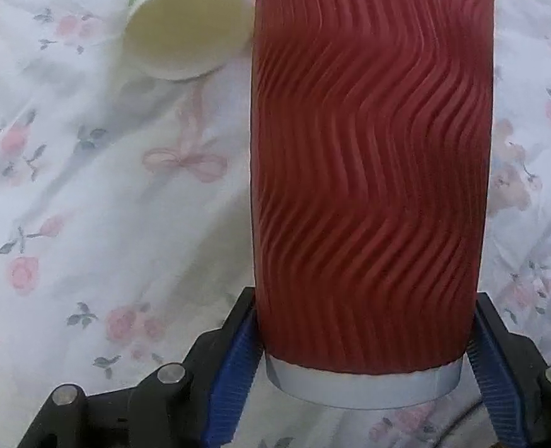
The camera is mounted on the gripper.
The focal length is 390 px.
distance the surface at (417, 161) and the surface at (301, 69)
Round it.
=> 3 cm
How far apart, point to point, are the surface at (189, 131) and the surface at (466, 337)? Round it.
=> 18 cm
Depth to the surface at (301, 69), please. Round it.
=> 8 cm
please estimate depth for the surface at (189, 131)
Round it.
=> 21 cm
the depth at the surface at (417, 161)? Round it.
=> 8 cm
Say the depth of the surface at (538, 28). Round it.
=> 25 cm
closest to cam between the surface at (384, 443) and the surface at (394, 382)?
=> the surface at (394, 382)
